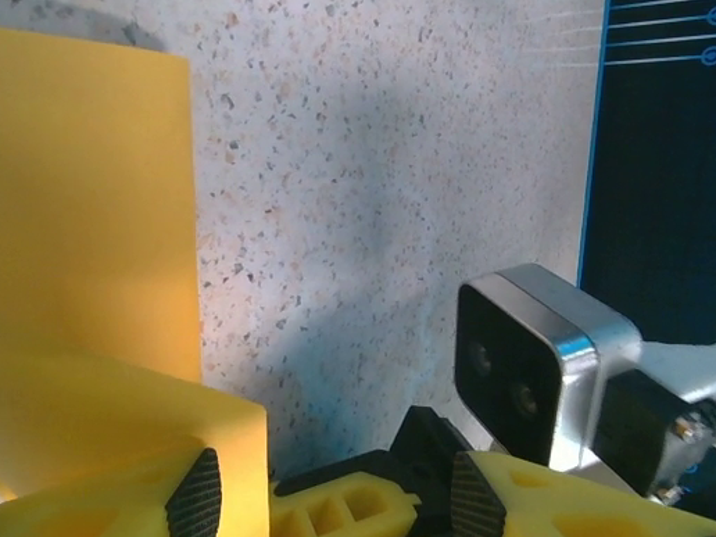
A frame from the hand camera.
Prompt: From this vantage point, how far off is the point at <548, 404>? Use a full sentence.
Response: The point at <548, 404> sits 0.123 meters from the camera.

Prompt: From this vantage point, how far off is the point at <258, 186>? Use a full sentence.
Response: The point at <258, 186> sits 0.145 meters from the camera.

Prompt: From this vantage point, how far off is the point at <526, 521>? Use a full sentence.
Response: The point at <526, 521> sits 0.066 meters from the camera.

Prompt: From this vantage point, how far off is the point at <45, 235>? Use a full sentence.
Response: The point at <45, 235> sits 0.089 meters from the camera.

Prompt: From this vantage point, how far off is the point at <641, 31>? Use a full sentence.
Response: The point at <641, 31> sits 0.572 meters from the camera.

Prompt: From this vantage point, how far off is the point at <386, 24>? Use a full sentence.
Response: The point at <386, 24> sits 0.191 meters from the camera.

